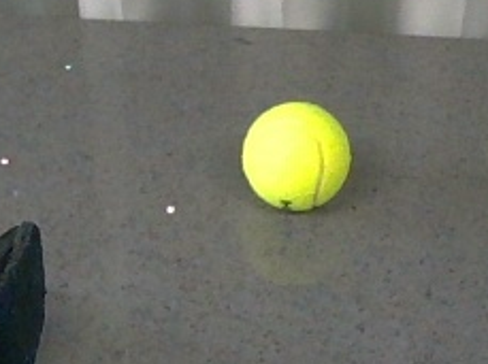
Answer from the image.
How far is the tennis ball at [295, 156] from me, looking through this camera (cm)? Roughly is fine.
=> 51 cm
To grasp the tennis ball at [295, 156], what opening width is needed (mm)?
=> 65 mm
